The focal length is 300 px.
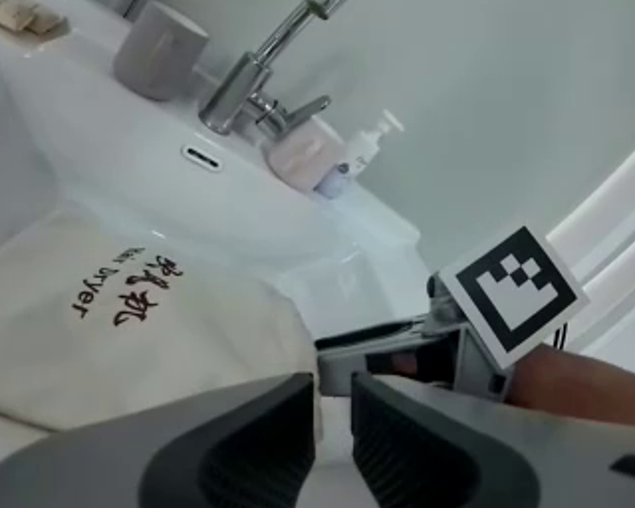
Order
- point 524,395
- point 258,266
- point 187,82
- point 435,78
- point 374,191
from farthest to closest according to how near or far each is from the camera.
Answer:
point 374,191, point 435,78, point 258,266, point 187,82, point 524,395

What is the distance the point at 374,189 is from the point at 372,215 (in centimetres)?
17.2

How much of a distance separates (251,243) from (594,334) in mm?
3139

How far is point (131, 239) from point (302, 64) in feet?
1.427

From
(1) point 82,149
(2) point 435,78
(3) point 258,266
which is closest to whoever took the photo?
(1) point 82,149

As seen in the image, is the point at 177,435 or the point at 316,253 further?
the point at 316,253

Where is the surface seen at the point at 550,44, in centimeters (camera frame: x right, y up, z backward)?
(61.1, 54.0, -54.6)

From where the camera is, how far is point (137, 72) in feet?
0.861

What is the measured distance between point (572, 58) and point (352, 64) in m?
0.679

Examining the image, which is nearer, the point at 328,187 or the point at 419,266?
the point at 328,187

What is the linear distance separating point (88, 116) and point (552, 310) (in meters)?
0.448

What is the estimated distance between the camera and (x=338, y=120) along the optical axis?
1.972 feet

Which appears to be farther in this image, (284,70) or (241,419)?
(284,70)

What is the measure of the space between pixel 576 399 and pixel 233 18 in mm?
657

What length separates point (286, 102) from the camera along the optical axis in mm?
552

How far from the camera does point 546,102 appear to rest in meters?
0.668

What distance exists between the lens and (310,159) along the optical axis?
0.390 meters

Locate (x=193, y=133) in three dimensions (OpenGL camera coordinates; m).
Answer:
(-0.152, 0.144, -0.331)

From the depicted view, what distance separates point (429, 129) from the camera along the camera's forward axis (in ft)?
2.175

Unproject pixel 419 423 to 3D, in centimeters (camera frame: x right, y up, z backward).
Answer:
(2.7, -4.5, -7.2)

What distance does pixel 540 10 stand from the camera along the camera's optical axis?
483 mm

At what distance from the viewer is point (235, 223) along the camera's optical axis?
41.6cm

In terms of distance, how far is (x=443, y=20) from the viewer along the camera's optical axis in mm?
488
